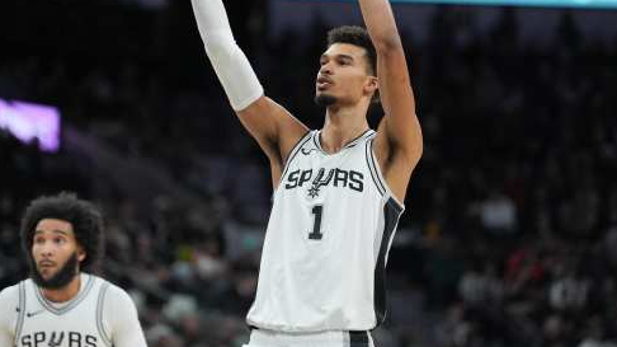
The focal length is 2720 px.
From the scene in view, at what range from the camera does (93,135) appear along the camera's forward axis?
47283 mm

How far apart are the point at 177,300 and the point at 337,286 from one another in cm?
2245

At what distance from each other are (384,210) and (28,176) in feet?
83.1

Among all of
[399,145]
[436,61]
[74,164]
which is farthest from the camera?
[436,61]

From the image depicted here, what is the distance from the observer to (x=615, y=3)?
44.6m

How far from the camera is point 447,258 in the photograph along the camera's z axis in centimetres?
3924

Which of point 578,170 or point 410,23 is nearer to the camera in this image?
point 578,170

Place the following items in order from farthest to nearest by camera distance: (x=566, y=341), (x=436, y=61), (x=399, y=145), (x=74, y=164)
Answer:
(x=436, y=61), (x=74, y=164), (x=566, y=341), (x=399, y=145)

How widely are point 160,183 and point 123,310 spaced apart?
32.7 metres

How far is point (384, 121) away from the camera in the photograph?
1103 cm

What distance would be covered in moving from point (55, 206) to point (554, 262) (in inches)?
936

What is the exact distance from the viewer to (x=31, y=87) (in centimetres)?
4527

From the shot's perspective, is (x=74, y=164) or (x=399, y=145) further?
(x=74, y=164)

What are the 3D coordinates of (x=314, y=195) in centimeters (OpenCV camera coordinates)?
(2, 9, 1088)

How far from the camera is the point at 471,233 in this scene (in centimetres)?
4121

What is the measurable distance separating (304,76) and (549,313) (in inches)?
548

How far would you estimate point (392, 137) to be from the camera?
35.8ft

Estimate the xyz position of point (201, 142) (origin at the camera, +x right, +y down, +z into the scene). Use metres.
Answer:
(-1.97, -0.56, 49.92)

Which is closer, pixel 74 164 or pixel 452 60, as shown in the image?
pixel 74 164

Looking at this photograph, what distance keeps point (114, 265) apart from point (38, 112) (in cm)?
1172

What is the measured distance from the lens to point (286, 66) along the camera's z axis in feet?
163

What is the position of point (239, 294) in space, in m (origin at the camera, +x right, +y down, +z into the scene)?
(-0.87, 1.52, 34.41)

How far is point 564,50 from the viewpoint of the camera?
52.2 metres
